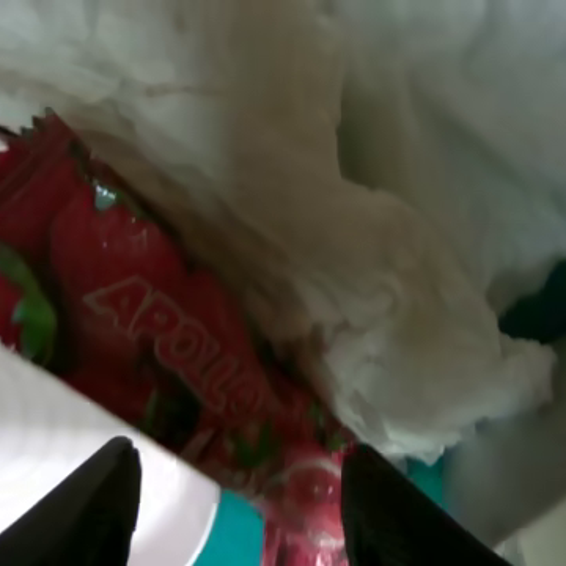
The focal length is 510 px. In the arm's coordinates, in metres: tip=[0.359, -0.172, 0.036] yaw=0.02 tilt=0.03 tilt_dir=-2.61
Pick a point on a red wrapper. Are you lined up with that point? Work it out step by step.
Red wrapper: at (102, 301)
Where the gripper would land: (237, 465)
Error right in the picture ≈ -0.020 m
Error up in the picture ≈ 0.036 m
Picture right, in the arm's axes = (cos(yaw), sin(yaw)) = (cos(0.02), sin(0.02)) = (1.000, 0.020)
Picture up, in the arm's axes = (-sin(yaw), cos(yaw)) = (-0.020, 1.000)
Move = error right * picture right + error up * picture up = -0.020 * (1.000, 0.020) + 0.036 * (-0.020, 1.000) = (-0.021, 0.036) m
New position = tip + move = (0.359, -0.172) + (-0.021, 0.036) = (0.338, -0.136) m
Length of the move = sqrt((-0.021)^2 + 0.036^2) = 0.042 m
Lined up (within 0.02 m)? 0.042 >= 0.02, so no
